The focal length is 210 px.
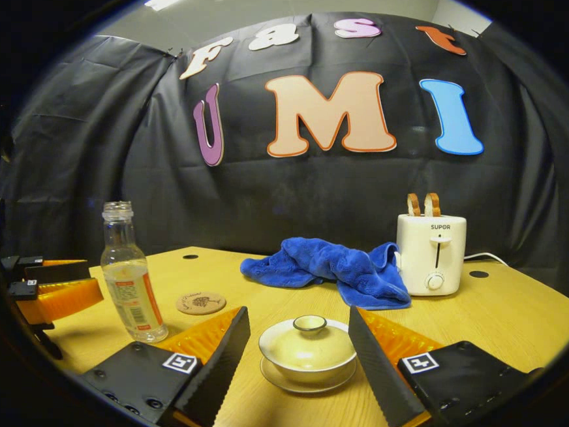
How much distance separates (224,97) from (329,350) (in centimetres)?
92.7

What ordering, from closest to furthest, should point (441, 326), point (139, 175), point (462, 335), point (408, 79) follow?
point (462, 335) → point (441, 326) → point (408, 79) → point (139, 175)

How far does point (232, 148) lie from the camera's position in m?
0.716

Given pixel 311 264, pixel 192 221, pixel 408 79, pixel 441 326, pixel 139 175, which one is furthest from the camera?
pixel 139 175

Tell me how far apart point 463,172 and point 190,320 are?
76.7 cm

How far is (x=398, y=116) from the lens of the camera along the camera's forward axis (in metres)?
0.513

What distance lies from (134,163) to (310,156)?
95.0cm

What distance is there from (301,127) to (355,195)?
0.970 feet

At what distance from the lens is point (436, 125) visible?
0.467 metres

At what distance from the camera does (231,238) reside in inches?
30.02

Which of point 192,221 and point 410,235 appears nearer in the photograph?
point 410,235

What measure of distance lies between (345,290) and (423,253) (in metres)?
0.175

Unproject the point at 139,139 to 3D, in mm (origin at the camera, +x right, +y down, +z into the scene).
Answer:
(-809, -465, 902)

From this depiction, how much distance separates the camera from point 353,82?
21.64 inches

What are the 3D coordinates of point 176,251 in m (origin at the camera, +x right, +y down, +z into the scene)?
(-0.443, 0.168, 0.770)

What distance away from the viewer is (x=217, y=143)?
2.328 ft

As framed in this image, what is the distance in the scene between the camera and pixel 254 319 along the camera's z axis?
294 millimetres

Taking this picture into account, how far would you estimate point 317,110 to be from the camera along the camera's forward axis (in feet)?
1.956

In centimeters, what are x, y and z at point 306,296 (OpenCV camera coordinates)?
(4.1, 18.7, 39.2)

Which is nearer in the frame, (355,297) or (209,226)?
(355,297)

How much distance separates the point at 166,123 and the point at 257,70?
0.517 meters

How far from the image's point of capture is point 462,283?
0.335 metres

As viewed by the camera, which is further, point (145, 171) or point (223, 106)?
point (145, 171)
